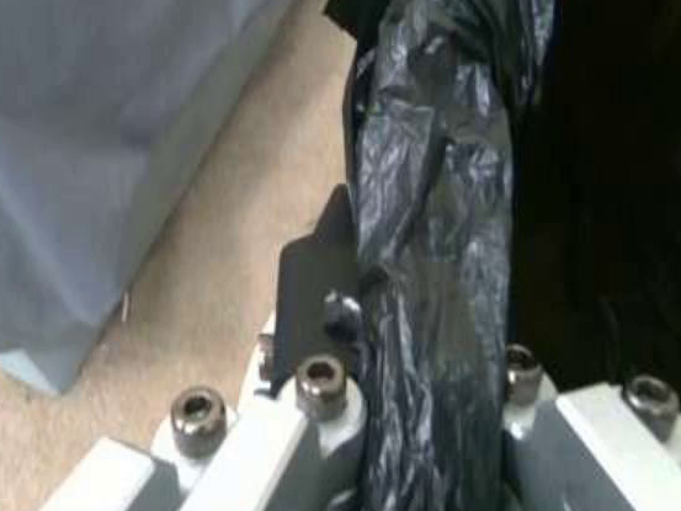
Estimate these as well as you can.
Determine whether the point at x=53, y=70 is positioned farther from the camera than the point at x=581, y=461.
(A) No
(B) Yes
B
Could you figure out which of the point at x=388, y=145 and the point at x=595, y=486 is farther away?
(A) the point at x=388, y=145
(B) the point at x=595, y=486
A
Which is nearest the camera out of the point at x=399, y=192 and the point at x=92, y=489?
(A) the point at x=92, y=489
(B) the point at x=399, y=192
A
I need the actual distance from the point at x=581, y=461 to the point at x=388, y=145, not the on-screen one.
(A) 49 millimeters
(B) 94 millimeters
A
What depth does the camera see the point at x=556, y=477 at?
(A) 543 millimeters
(B) 93 millimeters
(C) 168 millimeters
(D) 302 millimeters
B
